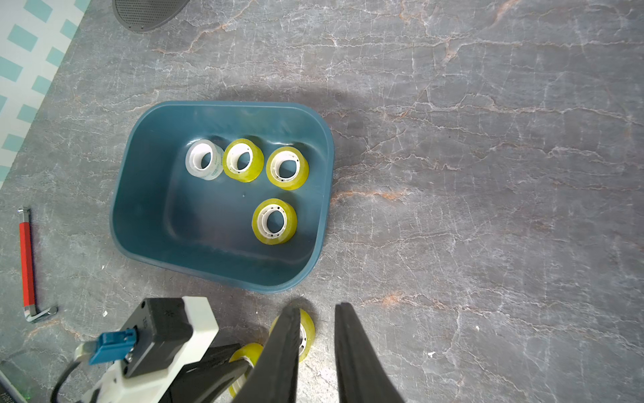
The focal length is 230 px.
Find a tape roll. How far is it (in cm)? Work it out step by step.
Pixel: (271, 206)
Edges: (252, 221), (297, 221)
Size in the image = 297 - 252 = 45 px
True size ≈ 5.2 cm
Depth = focal length · true size / size in the image = 230 · 5.2 / 45 = 26.6 cm
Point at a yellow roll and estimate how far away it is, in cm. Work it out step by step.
Pixel: (285, 154)
Edges: (273, 152), (301, 185)
Size in the image = √((301 - 273)² + (185 - 152)²) = 43 px
True size ≈ 5.1 cm
Depth = focal length · true size / size in the image = 230 · 5.1 / 43 = 27.3 cm
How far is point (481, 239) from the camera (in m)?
0.220
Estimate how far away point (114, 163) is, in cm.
35.3
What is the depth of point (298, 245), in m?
0.258
